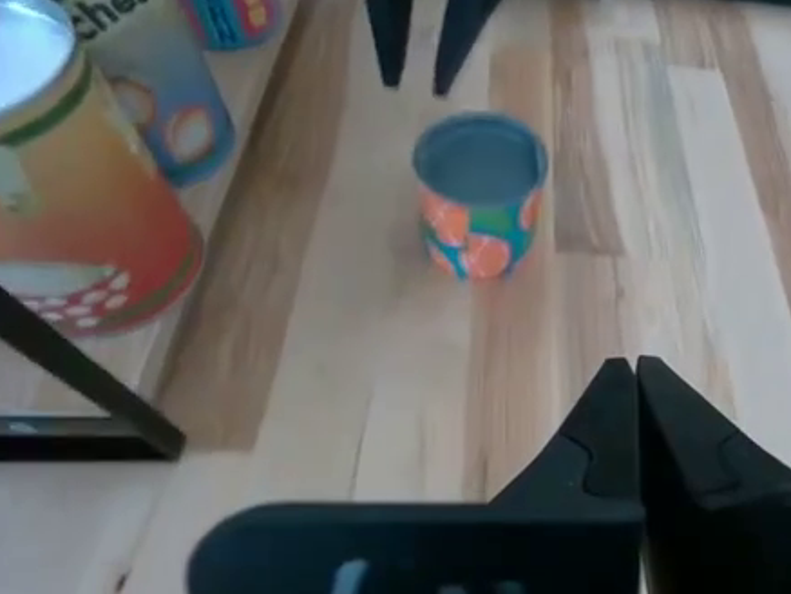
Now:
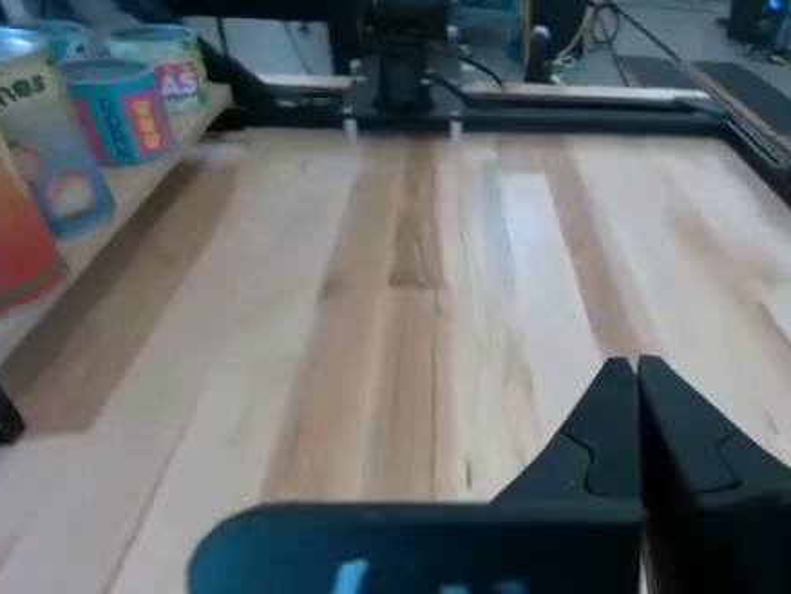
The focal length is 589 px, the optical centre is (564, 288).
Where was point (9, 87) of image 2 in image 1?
[107, 3]
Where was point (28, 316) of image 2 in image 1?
[172, 313]
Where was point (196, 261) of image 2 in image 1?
[324, 187]
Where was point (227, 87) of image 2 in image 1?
out of view
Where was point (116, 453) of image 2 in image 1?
[291, 484]
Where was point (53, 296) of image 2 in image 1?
[193, 285]
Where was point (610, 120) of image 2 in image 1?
out of view
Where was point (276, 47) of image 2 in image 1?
out of view
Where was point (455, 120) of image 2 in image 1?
out of view
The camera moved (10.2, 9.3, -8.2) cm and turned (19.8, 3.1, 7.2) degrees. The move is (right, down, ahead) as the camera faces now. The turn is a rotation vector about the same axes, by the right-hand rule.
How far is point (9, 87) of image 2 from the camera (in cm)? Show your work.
Match in image 1: (107, 3)
Lens distortion: small
Corrected for the turn = (107, 3) rotated by (-19.8, -3.1, -7.2) degrees = (76, 275)
Disparity in y = 275 - 87 = 188 px
Pixels from centre = 275 - 288 = -13 px
Depth = (focal length * move down - pixels from centre * move ahead) / disparity = (589 * 9.3 - (-13) * (-8.2)) / 188 = (5477.7 - 106.6) / 188 = 5371.1 / 188 = 28.6 cm
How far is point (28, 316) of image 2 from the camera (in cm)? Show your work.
Match in image 1: (172, 313)
Lens distortion: too large to triangulate
Estimated depth ≈ 28.4 cm
